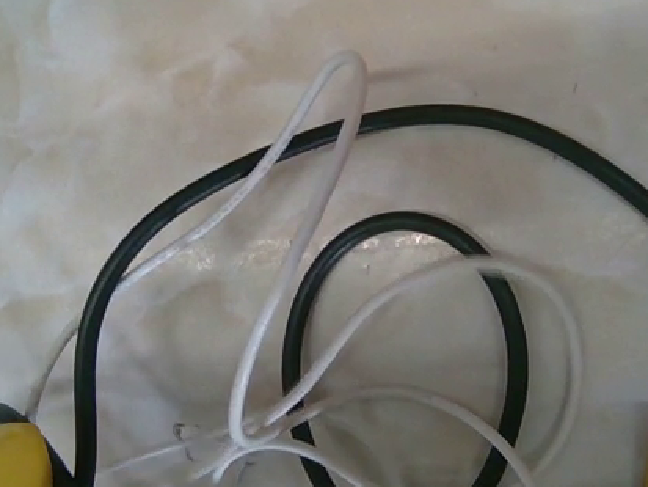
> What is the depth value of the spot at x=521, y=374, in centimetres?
9.8 cm
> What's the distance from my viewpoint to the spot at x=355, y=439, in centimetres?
10.9 cm
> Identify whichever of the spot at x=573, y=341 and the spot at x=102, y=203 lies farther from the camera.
the spot at x=102, y=203
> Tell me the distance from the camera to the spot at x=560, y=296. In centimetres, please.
9.8 cm
